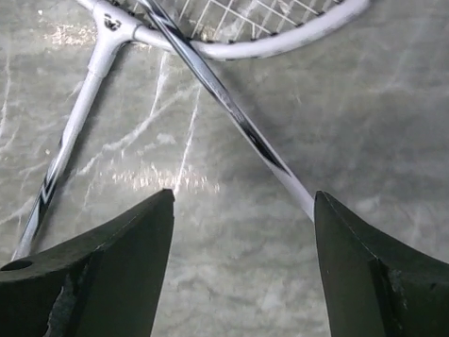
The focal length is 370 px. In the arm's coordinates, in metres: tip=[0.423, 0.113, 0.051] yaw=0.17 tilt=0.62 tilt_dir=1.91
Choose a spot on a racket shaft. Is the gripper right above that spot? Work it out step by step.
Racket shaft: at (257, 144)
Where the gripper would land: (254, 172)
Error right in the picture ≈ 0.004 m
Error up in the picture ≈ 0.017 m
Picture right, in the arm's axes = (cos(yaw), sin(yaw)) = (cos(0.17), sin(0.17)) = (0.986, 0.169)
Picture up, in the arm's axes = (-sin(yaw), cos(yaw)) = (-0.169, 0.986)
Move = error right × picture right + error up × picture up = 0.004 × (0.986, 0.169) + 0.017 × (-0.169, 0.986) = (0.001, 0.017) m
Target = tip + move = (0.423, 0.113) + (0.001, 0.017) = (0.424, 0.130) m
Distance to move = √(0.001² + 0.017²) = 0.017 m
Lined up (within 0.02 m)? 0.017 < 0.02, so yes
